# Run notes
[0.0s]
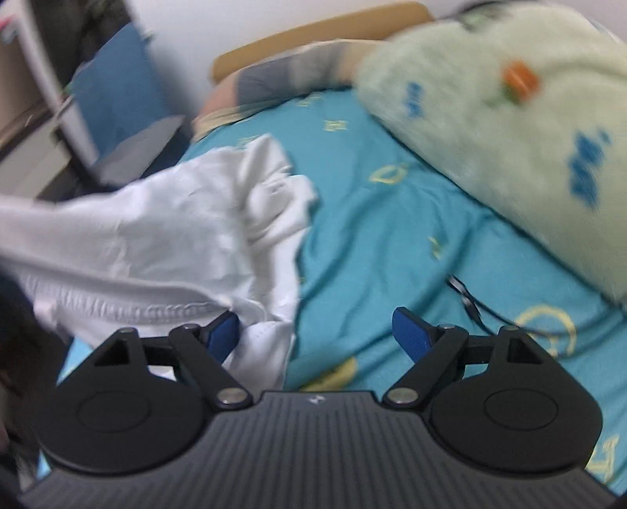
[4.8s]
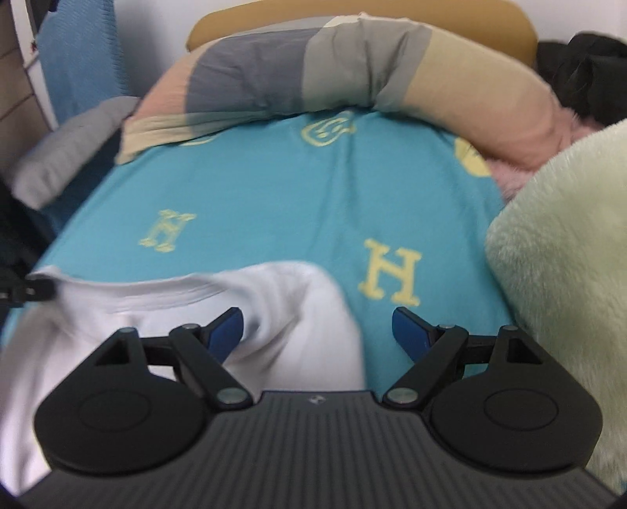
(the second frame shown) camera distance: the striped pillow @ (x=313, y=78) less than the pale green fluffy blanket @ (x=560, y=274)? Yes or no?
no
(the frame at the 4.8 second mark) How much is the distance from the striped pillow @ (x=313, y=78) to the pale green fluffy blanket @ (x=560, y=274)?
The real-world distance between the striped pillow @ (x=313, y=78) and the pale green fluffy blanket @ (x=560, y=274) is approximately 0.325 m.
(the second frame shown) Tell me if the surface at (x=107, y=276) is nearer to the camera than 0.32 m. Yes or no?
yes
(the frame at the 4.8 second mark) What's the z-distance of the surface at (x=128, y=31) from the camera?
In camera coordinates, the surface at (x=128, y=31) has a depth of 0.644 m.
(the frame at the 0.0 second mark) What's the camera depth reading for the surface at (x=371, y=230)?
The distance from the camera to the surface at (x=371, y=230) is 0.313 m.
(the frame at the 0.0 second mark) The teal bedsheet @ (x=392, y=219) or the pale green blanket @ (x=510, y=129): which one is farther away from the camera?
Comparing how far the teal bedsheet @ (x=392, y=219) and the pale green blanket @ (x=510, y=129) are from the camera, the farther is the teal bedsheet.
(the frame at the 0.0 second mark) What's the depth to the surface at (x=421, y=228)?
The range from the camera to the surface at (x=421, y=228) is 0.298 m.
